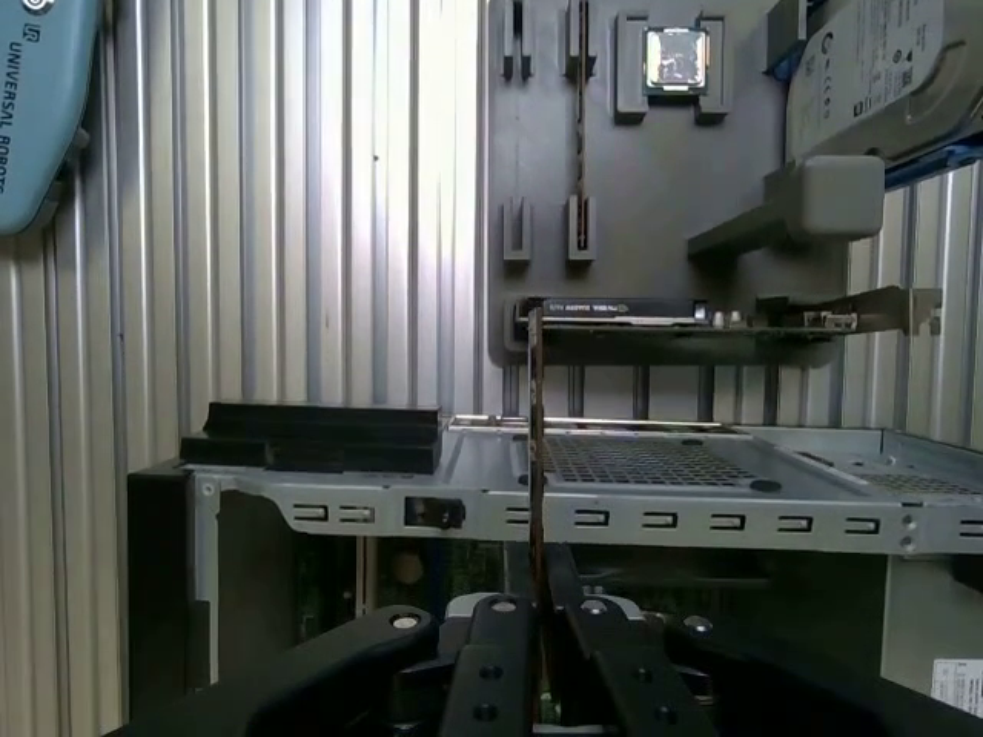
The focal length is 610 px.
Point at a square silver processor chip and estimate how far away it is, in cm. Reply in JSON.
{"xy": [678, 60], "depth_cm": 33.3}
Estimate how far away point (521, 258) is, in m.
0.332
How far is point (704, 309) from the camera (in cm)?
28.6
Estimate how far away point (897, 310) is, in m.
0.247
